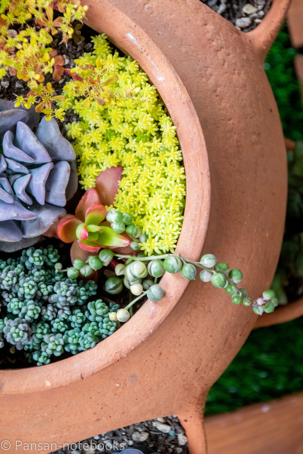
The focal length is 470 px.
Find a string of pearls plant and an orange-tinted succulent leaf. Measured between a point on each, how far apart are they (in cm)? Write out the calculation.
String of pearls plant: at (158, 269), depth ≈ 18.9 cm
Orange-tinted succulent leaf: at (108, 185), depth ≈ 22.0 cm
Offset in the image plane ≈ 4.4 cm
Depth offset = 22.0 − 18.9 = 3.1 cm
Total distance = √(offset in the image plane² + depth offset²) = √(4.4² + 3.1²) = 5.4 cm
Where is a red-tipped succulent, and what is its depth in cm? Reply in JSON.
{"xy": [90, 226], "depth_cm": 19.8}
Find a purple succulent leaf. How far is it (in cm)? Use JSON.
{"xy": [57, 184], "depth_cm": 20.4}
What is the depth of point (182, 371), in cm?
20.1
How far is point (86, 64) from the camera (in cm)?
20.6
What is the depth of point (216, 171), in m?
0.20
